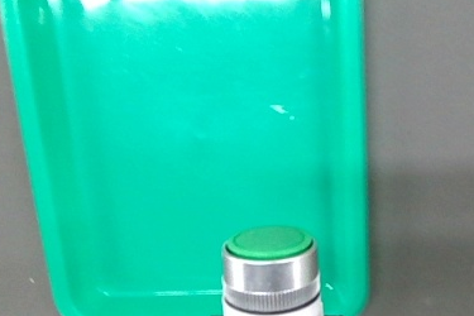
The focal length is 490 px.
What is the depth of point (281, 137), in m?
0.399
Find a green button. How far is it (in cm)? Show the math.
Position in the image: (269, 242)
Endpoints: (226, 243), (312, 243)
Size in pixels = 312 − 226 = 86 px
Real size ≈ 2.6 cm
Distance = focal length × real size ÷ size in pixels = 490 × 2.6 ÷ 86 = 14.8 cm
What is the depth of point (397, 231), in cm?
41.7
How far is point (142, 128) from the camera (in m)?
0.400
